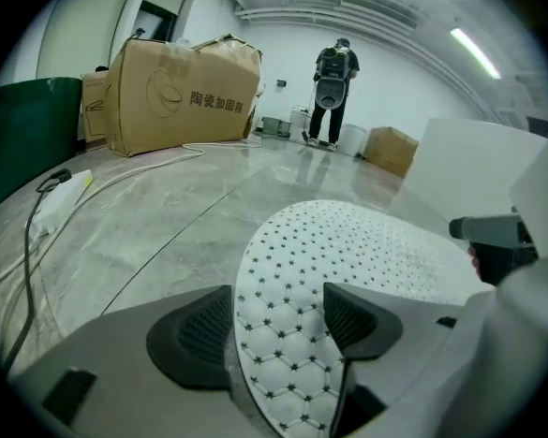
Need to know if the spot at (207, 203) is further from the camera than the spot at (292, 176).
no

Check which of the spot at (190, 270) and the spot at (317, 176) is farther from the camera.
the spot at (317, 176)

So is the spot at (263, 203) further from the camera than 50 cm, would you say?
no

Please compute the straight-line distance between the spot at (317, 176) and the spot at (263, 203).
~28 cm

How far is the spot at (331, 184) to the spot at (292, 176)?
~12 cm

i need the depth for the spot at (331, 184)
~39 cm

What's the camera depth reading for the spot at (274, 97)?
~225 cm

what is distance between the spot at (274, 97) and the spot at (207, 203)
~311 cm

